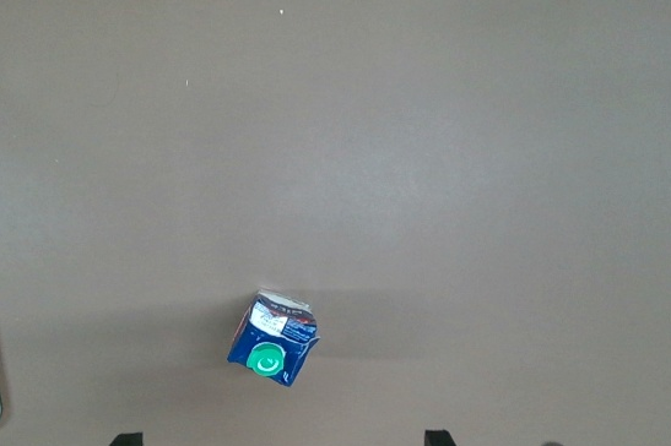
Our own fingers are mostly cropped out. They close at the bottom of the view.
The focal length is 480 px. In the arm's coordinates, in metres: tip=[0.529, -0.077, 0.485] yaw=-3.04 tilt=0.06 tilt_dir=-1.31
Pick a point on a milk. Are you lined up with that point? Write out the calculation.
Milk: pixel (271, 349)
Where the gripper would land: (308, 290)
Offset right in the image ≈ -0.032 m
Offset up in the image ≈ -0.033 m
Image right, in the arm's axes = (cos(yaw), sin(yaw)) = (cos(-3.04), sin(-3.04)) = (-0.995, -0.101)
Image up, in the arm's axes = (-sin(yaw), cos(yaw)) = (0.101, -0.995)
Move = offset right × image right + offset up × image up = -0.032 × (-0.995, -0.101) + (-0.033) × (0.101, -0.995) = (0.029, 0.036) m
New position = tip + move = (0.529, -0.077) + (0.029, 0.036) = (0.558, -0.041) m
Length of the move = √(0.029² + 0.036²) = 0.046 m
Lined up (within 0.02 m)? 0.046 ≥ 0.02, so no
